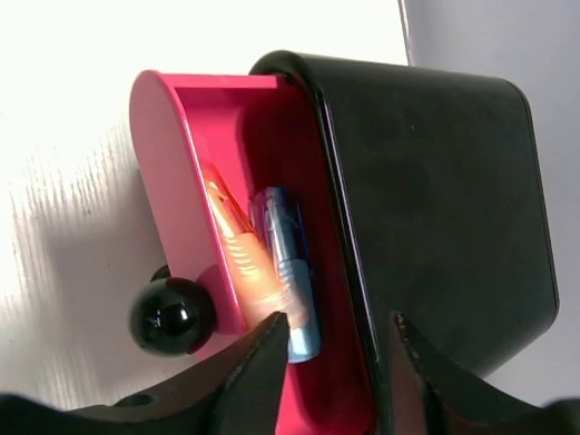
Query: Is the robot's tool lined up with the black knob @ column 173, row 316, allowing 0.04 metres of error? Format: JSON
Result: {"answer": false}
